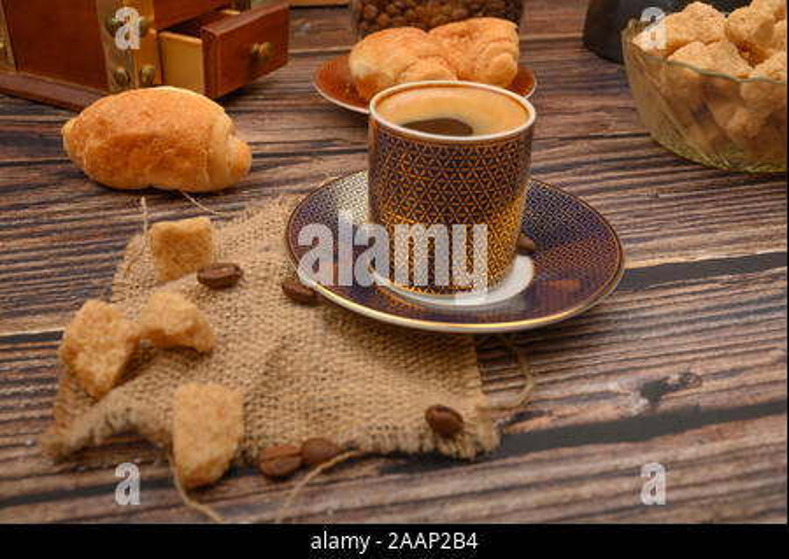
[INFO] the patterned saucer at (512, 302) end-to-end length: 12.5cm
[INFO] real length of the croissant at (156, 142): 8.3cm
[INFO] the brown saucer at (351, 100) len: 11.7cm
[INFO] the coffee cup at (449, 183) grasp width: 5.8cm
[INFO] the coffee cup at (449, 183) camera distance: 39.5cm
